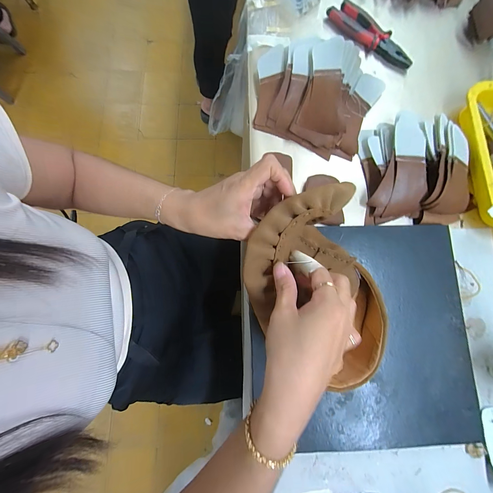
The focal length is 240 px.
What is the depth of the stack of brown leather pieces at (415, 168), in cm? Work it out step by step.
Edge pixels: (414, 114), (414, 222)
Actual span ≈ 17.5 cm
Span in the image = 222 − 114 = 108 px
Depth = focal length × actual span ÷ span in the image = 240 × 17.5 ÷ 108 = 38.9 cm
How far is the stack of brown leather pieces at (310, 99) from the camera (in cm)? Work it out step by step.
Edge pixels: (256, 87), (385, 87)
Actual span ≈ 21.8 cm
Span in the image = 385 − 256 = 129 px
Depth = focal length × actual span ÷ span in the image = 240 × 21.8 ÷ 129 = 40.6 cm
